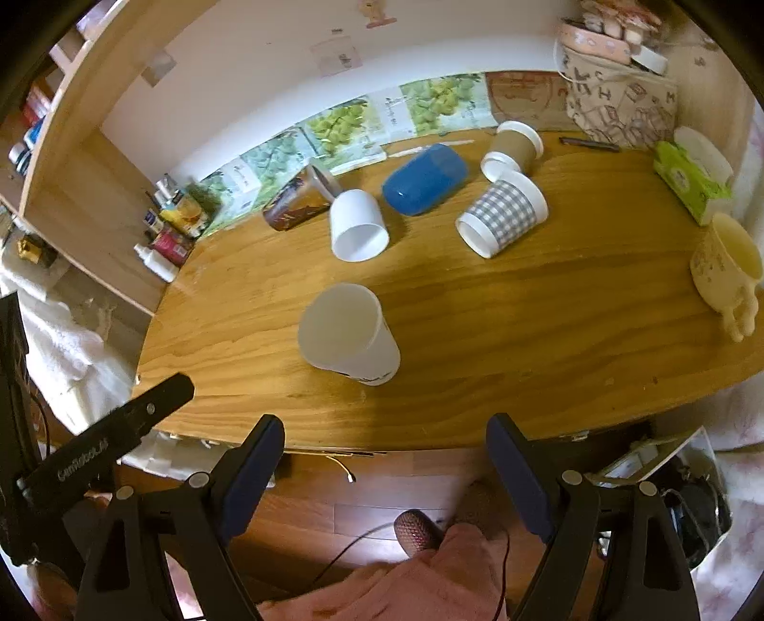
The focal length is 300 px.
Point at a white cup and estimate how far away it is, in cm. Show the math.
Pixel: (343, 333)
Opposite edges: (339, 373), (368, 289)
Span in pixels = √((368 − 339)² + (373 − 289)²) = 89 px
Physical span ≈ 6.8 cm
Distance from the camera = focal length × physical span ÷ span in pixels = 300 × 6.8 ÷ 89 = 22.9 cm
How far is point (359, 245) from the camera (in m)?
0.339
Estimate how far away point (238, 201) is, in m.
0.586
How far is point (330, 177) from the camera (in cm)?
42.8
